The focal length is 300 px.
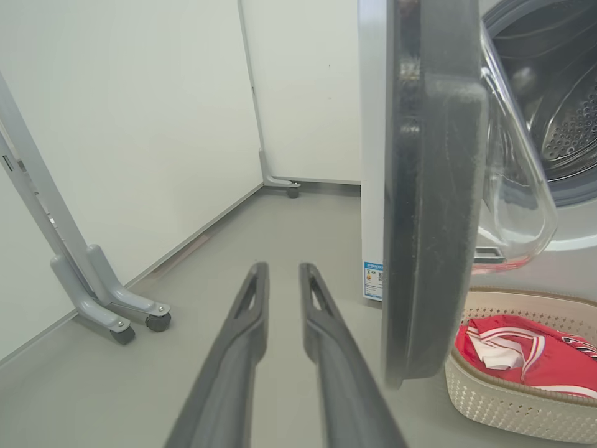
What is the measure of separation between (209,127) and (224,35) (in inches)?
12.56

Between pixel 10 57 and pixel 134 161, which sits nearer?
pixel 10 57

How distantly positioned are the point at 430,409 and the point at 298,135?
1.013 metres

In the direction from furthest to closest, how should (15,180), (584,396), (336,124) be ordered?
(336,124) > (15,180) > (584,396)

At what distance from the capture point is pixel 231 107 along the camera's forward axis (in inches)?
45.10

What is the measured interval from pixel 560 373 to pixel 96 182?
1018mm

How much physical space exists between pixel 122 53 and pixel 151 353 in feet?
2.398

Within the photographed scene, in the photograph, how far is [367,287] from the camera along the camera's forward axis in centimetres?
72.9

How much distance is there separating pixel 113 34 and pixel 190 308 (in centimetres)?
69.4

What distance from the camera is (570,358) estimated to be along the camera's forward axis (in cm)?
47.9

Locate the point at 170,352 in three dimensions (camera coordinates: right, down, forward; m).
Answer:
(-0.261, 0.263, 0.594)

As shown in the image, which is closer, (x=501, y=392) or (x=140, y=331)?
(x=501, y=392)

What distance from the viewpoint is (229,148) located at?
1.169m

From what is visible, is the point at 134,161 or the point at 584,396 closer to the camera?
the point at 584,396

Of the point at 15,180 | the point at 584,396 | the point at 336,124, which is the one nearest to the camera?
the point at 584,396

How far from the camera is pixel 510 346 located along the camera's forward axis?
1.730 feet

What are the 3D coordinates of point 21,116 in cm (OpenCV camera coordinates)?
(-57.7, -22.7, 58.7)

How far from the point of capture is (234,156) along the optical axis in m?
1.205

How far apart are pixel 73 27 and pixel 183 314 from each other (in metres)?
0.690

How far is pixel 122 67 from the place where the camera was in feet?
2.469

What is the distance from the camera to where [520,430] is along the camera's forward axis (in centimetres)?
47.7

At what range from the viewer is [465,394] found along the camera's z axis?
1.599 ft

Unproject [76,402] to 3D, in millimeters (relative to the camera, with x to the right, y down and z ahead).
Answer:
(-399, 322, 494)
